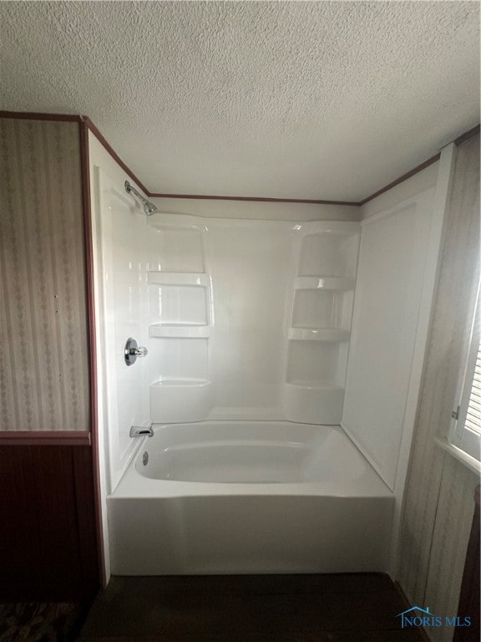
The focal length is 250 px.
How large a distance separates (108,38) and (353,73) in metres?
0.64

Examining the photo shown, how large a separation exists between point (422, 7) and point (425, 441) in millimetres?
1400

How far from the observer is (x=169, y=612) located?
1.11 meters

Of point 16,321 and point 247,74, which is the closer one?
point 247,74

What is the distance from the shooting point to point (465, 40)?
602 millimetres

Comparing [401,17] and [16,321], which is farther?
[16,321]

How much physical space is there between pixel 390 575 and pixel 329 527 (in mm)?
395

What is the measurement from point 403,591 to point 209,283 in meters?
2.00

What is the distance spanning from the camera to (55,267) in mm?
985

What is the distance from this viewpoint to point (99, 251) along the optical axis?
3.51 ft

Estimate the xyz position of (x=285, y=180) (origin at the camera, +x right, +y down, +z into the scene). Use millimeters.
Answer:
(263, -824, 1476)

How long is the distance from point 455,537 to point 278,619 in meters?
0.83

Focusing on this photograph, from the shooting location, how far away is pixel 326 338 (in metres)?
1.90

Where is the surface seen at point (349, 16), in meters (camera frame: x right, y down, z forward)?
(0.24, -0.67, 0.55)

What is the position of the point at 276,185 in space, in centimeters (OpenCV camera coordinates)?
(23, -84, 155)

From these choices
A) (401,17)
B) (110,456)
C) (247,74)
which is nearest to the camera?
(401,17)

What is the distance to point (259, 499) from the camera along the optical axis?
1.23 meters

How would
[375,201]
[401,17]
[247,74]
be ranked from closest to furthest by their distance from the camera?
[401,17], [247,74], [375,201]

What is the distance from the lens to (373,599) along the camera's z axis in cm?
117

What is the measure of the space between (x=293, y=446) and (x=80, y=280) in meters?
1.85

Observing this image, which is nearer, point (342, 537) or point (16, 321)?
point (16, 321)

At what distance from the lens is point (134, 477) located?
134cm

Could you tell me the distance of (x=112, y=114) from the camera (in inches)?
35.4
